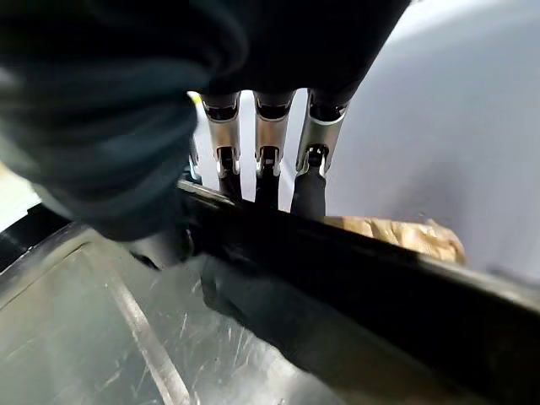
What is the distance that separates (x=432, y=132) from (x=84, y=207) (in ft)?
0.643

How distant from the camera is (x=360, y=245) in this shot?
2.37 inches

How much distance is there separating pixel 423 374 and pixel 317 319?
1.04 inches

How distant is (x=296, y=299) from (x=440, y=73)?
20.2 centimetres

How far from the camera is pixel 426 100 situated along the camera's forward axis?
0.600 feet

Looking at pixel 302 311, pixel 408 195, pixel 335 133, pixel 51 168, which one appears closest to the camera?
pixel 51 168

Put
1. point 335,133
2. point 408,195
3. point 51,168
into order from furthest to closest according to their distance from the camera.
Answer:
point 408,195 → point 335,133 → point 51,168

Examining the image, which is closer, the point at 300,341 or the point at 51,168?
the point at 51,168

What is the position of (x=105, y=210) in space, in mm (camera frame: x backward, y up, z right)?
(-63, 1, -36)

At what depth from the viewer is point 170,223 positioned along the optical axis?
82 millimetres

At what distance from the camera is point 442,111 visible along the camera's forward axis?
0.577 feet

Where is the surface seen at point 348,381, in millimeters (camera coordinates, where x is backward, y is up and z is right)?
(-75, -47, 26)

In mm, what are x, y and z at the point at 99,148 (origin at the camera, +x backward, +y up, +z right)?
(-51, 13, -30)

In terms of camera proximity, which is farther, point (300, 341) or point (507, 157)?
point (507, 157)

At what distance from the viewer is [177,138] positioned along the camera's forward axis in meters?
0.061

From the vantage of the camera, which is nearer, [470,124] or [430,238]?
[430,238]

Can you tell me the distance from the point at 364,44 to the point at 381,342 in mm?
72

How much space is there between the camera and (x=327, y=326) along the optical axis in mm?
75

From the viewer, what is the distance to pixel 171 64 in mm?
51

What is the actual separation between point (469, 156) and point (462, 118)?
2.9cm

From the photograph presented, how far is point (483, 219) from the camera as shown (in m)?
0.143

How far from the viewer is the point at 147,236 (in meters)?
0.077

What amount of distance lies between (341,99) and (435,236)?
65mm
